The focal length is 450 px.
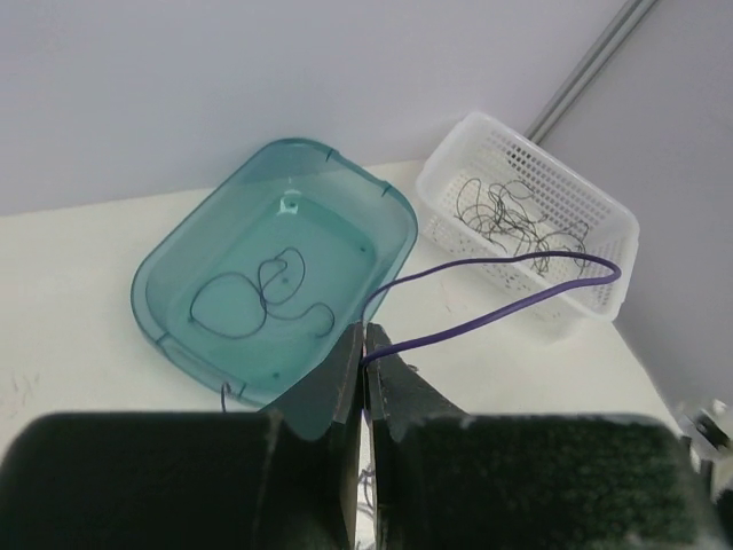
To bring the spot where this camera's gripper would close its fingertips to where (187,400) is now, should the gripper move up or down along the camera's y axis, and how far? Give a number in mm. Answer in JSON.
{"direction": "down", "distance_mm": 120}

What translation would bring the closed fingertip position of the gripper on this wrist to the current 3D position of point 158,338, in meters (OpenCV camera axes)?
(-0.217, 0.041, 0.314)

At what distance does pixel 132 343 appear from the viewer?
531 millimetres

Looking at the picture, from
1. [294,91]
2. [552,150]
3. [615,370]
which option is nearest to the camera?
[294,91]

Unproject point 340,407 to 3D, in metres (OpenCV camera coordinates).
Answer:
(-0.005, 0.023, 0.081)

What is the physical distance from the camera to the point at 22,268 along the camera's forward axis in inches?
21.08

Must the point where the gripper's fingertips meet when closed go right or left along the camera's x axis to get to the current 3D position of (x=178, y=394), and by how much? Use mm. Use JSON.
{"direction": "left", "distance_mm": 221}

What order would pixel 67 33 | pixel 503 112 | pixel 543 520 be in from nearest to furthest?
pixel 543 520, pixel 67 33, pixel 503 112

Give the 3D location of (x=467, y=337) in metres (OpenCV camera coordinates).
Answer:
(0.147, 0.083, 0.673)

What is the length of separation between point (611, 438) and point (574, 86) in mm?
915

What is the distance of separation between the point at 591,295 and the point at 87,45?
2.401 ft

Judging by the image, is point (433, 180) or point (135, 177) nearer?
point (135, 177)

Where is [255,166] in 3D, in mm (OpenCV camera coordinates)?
(-157, -160, 621)

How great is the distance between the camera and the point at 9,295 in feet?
1.70

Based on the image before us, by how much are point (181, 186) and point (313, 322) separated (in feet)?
0.90

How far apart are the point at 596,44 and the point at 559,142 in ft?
0.60

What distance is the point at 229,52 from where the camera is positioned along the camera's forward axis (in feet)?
1.61

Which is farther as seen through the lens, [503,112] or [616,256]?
[503,112]

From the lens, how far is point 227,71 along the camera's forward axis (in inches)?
20.17

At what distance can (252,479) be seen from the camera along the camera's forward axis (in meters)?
0.03

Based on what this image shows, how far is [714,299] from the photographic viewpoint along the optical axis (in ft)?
2.29

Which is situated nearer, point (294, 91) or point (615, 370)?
point (294, 91)

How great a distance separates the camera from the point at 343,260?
673 mm

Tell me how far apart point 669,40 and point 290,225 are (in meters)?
0.63

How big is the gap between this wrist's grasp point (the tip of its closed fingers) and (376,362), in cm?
4.3

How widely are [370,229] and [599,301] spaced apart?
1.205ft

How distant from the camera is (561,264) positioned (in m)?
0.80
